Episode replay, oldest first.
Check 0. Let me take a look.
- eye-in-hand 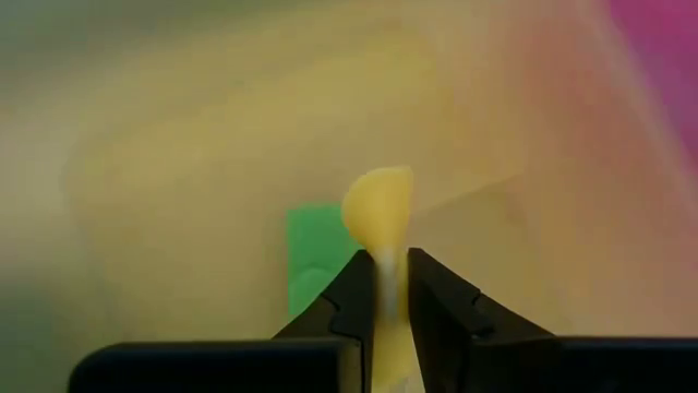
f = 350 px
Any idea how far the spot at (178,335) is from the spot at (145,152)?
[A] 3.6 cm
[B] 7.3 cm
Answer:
B
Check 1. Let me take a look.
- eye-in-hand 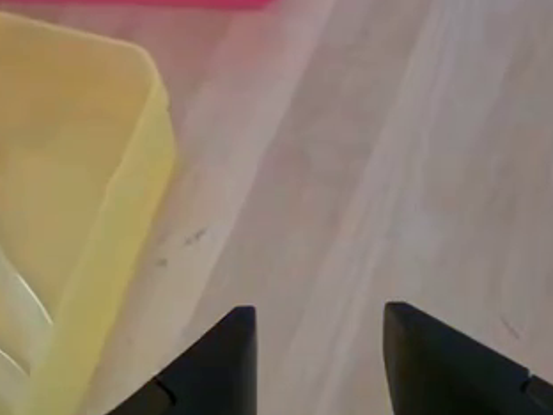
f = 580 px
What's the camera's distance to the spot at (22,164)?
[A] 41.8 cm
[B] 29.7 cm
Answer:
B
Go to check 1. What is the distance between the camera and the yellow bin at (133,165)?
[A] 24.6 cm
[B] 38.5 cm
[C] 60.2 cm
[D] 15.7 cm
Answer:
A
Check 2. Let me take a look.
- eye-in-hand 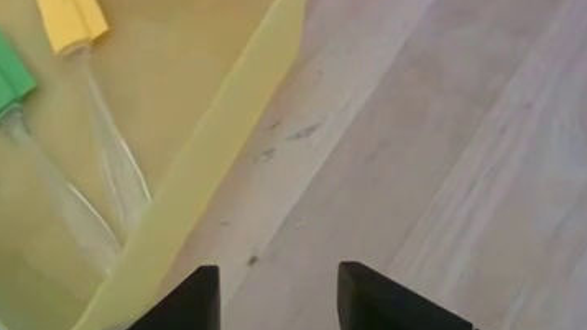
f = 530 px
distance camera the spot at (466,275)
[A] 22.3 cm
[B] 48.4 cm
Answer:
A
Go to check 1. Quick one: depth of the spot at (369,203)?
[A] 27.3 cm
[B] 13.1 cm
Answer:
A
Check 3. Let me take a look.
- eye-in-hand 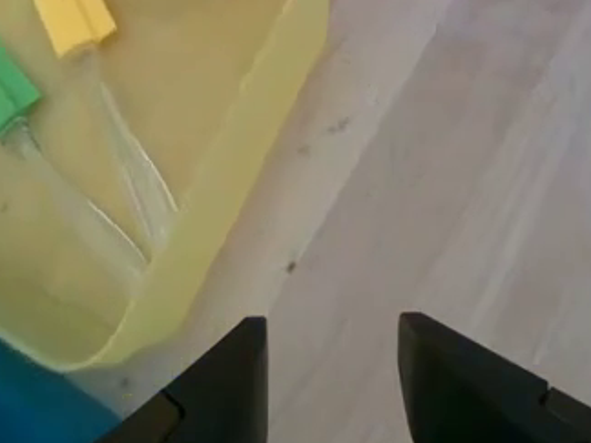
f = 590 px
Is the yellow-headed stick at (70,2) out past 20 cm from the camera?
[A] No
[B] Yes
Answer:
B
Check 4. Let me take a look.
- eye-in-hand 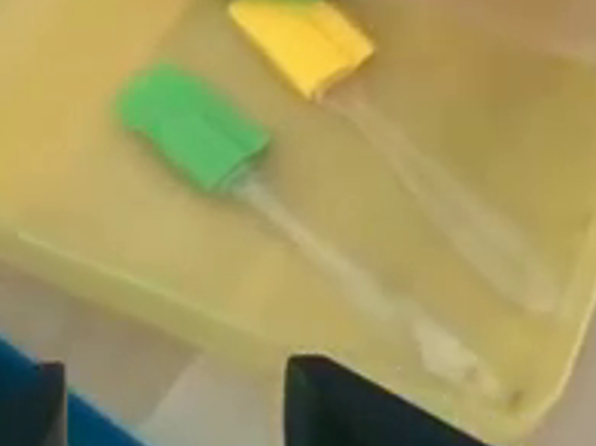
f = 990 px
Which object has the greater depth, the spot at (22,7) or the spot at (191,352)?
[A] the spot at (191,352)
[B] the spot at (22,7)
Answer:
B
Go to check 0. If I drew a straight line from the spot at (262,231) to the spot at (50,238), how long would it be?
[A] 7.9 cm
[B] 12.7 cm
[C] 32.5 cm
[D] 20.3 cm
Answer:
A
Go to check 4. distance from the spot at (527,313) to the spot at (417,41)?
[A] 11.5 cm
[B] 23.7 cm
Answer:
A
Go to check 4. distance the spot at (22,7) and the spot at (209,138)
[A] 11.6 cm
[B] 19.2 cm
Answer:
A
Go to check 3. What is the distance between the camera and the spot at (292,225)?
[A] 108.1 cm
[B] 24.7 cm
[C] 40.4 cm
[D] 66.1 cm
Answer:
B
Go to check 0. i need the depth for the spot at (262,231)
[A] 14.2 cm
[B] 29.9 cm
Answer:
A
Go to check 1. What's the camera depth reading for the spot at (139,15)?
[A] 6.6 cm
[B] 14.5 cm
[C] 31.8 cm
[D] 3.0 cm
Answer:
C
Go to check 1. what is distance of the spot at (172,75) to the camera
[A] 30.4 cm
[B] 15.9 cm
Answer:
A
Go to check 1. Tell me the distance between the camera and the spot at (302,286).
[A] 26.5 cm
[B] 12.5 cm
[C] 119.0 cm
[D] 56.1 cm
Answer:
A
